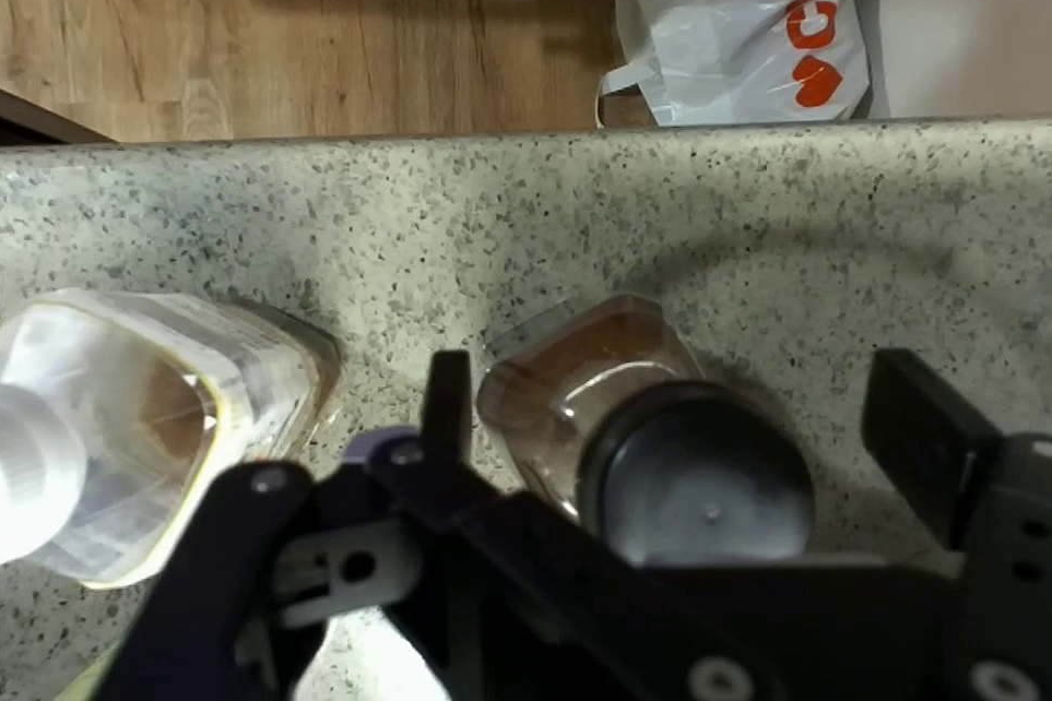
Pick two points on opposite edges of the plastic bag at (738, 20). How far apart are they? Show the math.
Physical size ≈ 30.0 cm
Endpoints: (616, 20), (857, 20)
Size in the image = 857 − 616 = 241 px
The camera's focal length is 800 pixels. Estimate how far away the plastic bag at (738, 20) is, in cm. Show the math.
Depth = focal length × physical size ÷ size in the image = 800 × 30.0 ÷ 241 = 99.6 cm
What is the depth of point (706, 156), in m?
0.355
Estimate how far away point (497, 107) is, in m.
1.189
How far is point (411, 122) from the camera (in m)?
1.179
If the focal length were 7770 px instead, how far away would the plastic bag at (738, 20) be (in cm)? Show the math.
Depth = focal length × physical size ÷ size in the image = 7770 × 30.0 ÷ 241 = 967.2 cm
